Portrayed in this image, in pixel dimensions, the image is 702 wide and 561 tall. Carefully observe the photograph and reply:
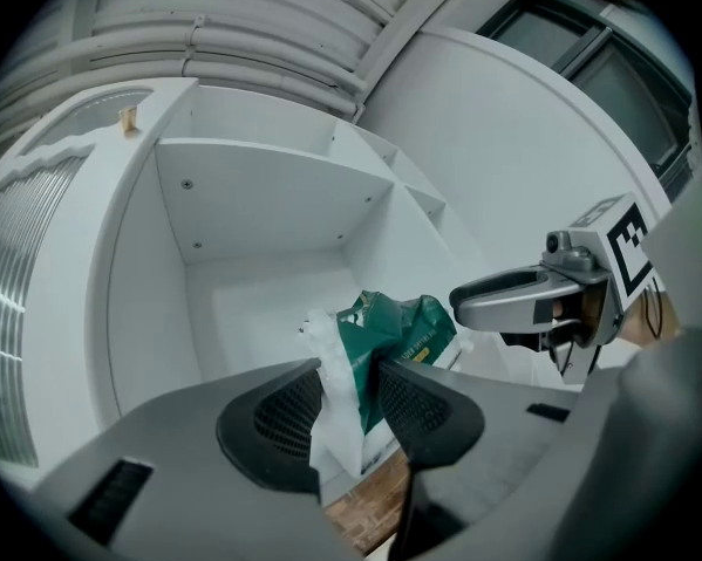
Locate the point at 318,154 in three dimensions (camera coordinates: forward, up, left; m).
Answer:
(0.485, 0.404, 0.105)

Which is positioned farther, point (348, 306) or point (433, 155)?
point (433, 155)

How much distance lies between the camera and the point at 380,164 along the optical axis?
359 millimetres

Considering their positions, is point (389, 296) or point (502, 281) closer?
point (502, 281)

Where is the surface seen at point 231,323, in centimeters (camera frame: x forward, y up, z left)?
(27.6, -7.8, 21.2)

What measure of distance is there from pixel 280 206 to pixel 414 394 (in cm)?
29.8

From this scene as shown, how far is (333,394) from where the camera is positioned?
85 millimetres

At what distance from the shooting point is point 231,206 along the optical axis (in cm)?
21.8

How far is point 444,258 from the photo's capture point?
0.299 m

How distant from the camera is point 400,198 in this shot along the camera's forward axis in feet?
1.089

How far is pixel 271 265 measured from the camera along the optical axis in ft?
1.197

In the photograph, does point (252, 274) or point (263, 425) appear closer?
point (263, 425)

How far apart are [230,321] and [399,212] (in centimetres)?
38.5

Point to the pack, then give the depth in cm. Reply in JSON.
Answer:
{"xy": [396, 335], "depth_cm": 9.8}

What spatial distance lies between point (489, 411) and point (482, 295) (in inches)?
4.76

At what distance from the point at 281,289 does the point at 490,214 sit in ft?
2.824

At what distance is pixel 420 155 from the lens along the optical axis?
810mm

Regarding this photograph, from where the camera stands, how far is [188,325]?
0.221m
